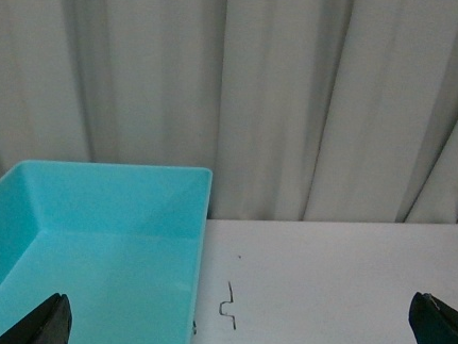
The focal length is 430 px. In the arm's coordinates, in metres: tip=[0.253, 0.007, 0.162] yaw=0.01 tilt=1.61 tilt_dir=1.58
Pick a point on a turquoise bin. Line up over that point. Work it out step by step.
Turquoise bin: pixel (74, 287)
Going straight down, the gripper lands: below the picture
Gap right in the picture ≈ -0.137 m
Gap up in the picture ≈ 0.298 m
Picture right, in the arm's axes = (cos(yaw), sin(yaw)) = (cos(0.01), sin(0.01)) = (1.000, 0.010)
Picture up, in the arm's axes = (-sin(yaw), cos(yaw)) = (-0.010, 1.000)
Move = gap right * picture right + gap up * picture up = -0.137 * (1.000, 0.010) + 0.298 * (-0.010, 1.000) = (-0.140, 0.297) m
Target = tip + move = (0.253, 0.007) + (-0.140, 0.297) = (0.113, 0.304) m
Distance to move = sqrt((-0.140)^2 + 0.297^2) = 0.328 m
Lined up to begin with (within 0.02 m)? 0.328 >= 0.02, so no
